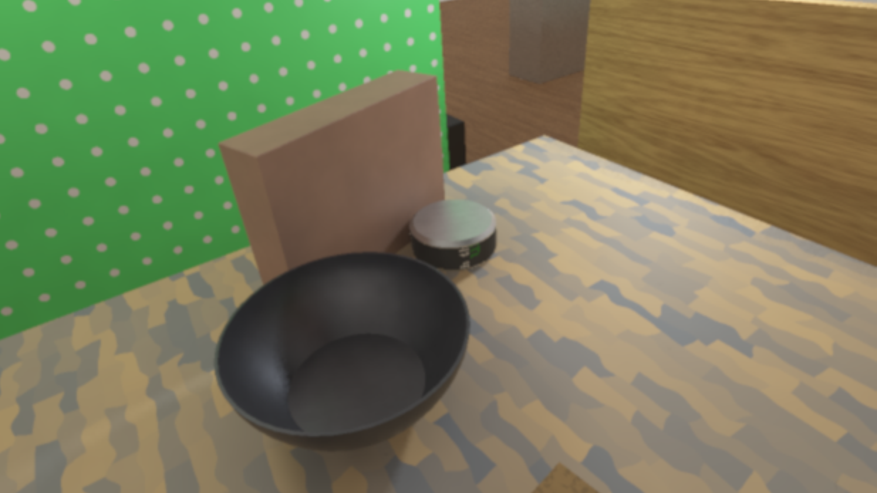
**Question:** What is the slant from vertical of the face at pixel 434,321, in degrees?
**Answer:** 34

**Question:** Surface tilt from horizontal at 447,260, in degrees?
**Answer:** 90

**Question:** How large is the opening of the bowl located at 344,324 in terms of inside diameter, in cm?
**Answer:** 16.6

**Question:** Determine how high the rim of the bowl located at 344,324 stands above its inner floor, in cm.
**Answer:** 5.7

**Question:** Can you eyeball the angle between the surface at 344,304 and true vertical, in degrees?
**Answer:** 35

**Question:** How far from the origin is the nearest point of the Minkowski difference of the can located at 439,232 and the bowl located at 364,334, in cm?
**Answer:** 6.6

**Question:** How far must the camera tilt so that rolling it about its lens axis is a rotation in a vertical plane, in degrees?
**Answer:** 35

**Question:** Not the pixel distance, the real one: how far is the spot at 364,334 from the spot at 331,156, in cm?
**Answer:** 14.7

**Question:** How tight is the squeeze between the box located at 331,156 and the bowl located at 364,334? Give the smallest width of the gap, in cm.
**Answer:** 0.7

